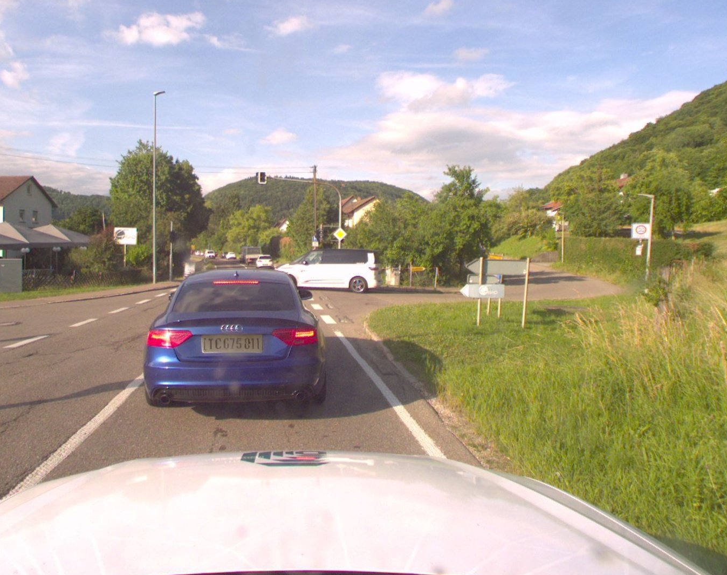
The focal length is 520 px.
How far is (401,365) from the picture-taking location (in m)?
7.63

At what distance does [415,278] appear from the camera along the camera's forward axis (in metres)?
28.5

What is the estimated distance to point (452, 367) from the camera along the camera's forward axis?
6775 mm

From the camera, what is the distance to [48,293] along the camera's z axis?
19964 millimetres

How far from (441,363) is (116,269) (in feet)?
87.0

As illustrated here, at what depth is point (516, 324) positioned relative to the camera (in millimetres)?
12969

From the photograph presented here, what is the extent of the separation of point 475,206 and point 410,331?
1999cm

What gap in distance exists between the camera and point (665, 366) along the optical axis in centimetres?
578

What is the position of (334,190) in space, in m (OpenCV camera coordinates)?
(-1.90, -5.70, 30.93)

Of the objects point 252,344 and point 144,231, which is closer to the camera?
point 252,344

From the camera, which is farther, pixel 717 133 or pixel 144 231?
pixel 144 231

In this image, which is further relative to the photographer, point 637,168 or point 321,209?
point 637,168

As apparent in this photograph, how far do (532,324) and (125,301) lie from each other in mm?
13848

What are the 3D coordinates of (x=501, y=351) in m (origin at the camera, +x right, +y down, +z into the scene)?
(2.02, 0.94, 8.57)

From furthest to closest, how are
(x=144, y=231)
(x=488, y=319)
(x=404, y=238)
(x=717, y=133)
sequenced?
(x=144, y=231) > (x=404, y=238) > (x=717, y=133) > (x=488, y=319)

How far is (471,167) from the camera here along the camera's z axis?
28.6 metres

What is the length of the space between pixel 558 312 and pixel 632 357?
10.4 m

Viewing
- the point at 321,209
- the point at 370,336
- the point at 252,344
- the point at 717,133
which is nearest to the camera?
the point at 252,344

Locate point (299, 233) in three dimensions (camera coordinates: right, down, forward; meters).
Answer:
(-6.99, -5.61, 53.95)

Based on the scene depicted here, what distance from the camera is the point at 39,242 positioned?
91.2 feet

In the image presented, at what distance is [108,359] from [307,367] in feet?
14.2

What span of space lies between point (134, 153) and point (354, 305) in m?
66.3

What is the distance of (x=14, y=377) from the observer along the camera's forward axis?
20.8 ft
